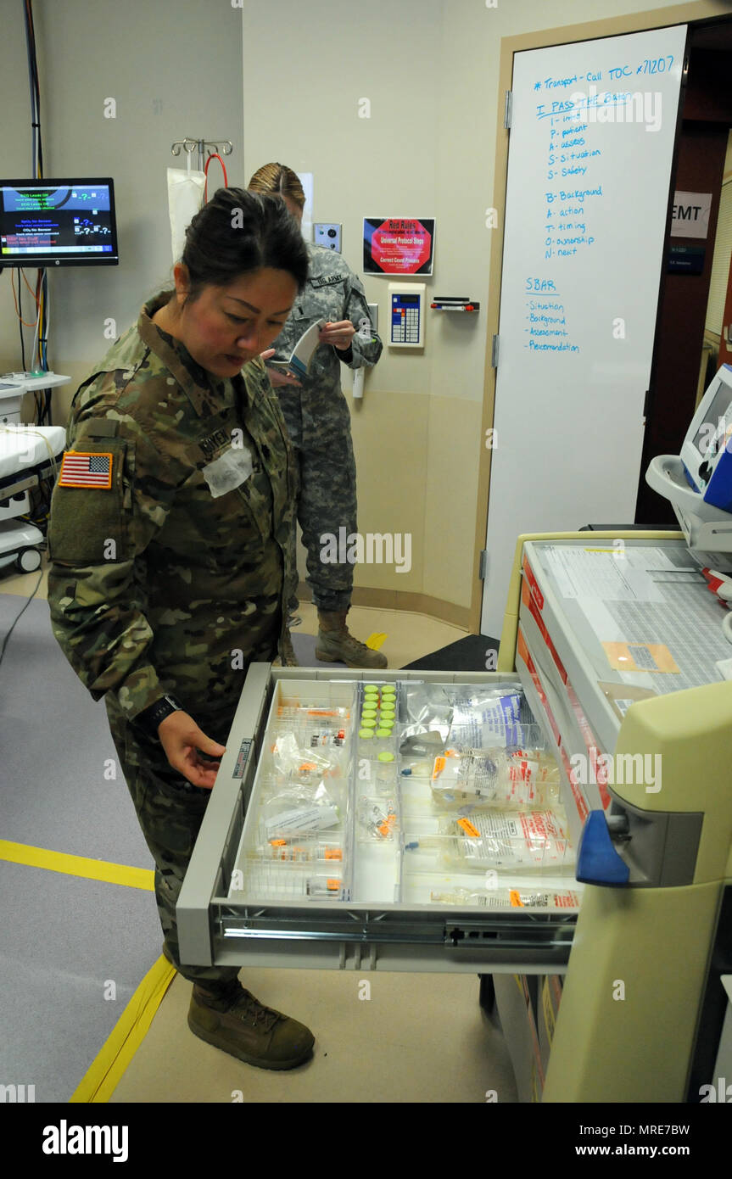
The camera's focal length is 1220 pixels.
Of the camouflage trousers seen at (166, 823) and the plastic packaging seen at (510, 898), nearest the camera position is the plastic packaging.
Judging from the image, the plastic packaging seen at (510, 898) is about 22 cm long.
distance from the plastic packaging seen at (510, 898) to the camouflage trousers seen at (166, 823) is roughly 77 cm
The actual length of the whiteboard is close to 193 cm.
